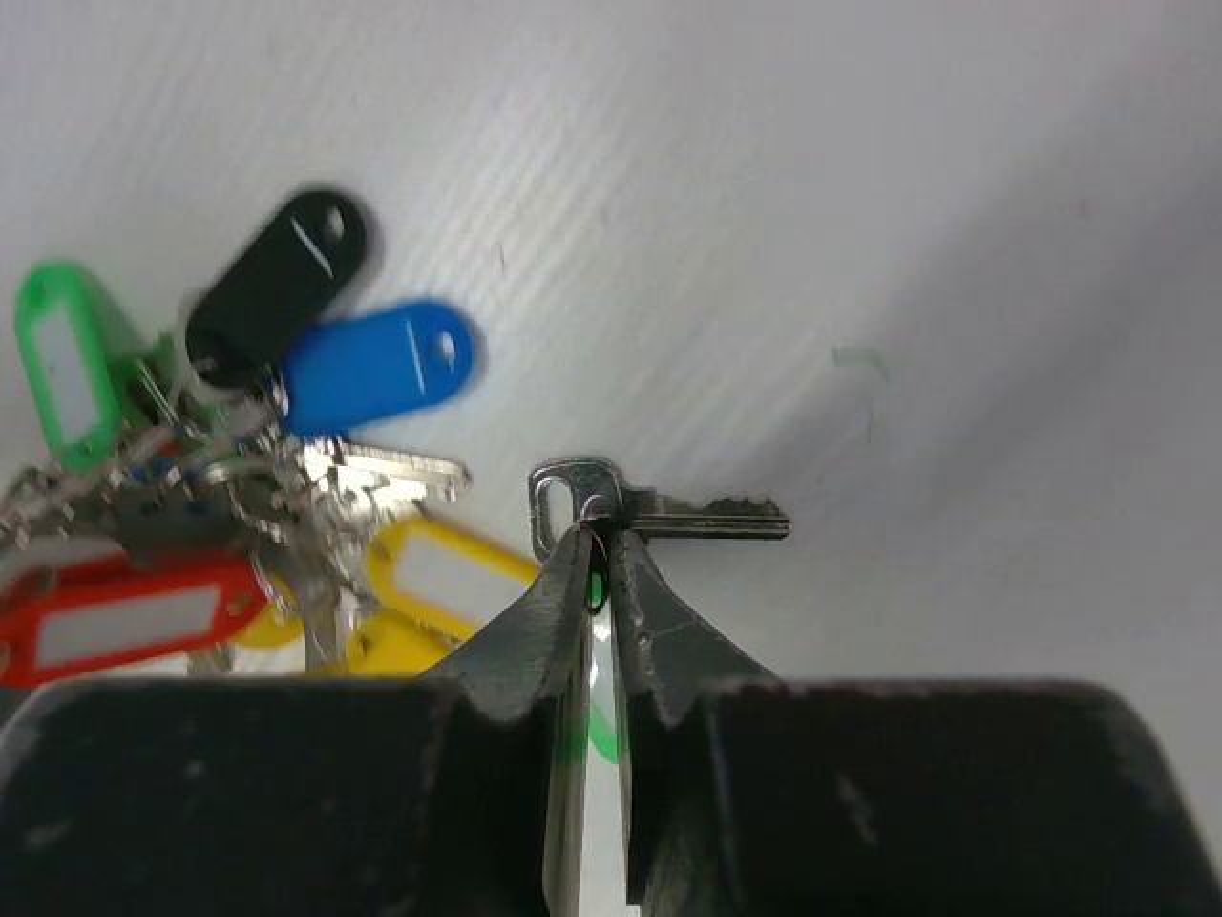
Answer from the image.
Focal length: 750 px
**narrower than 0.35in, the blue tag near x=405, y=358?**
Nope.

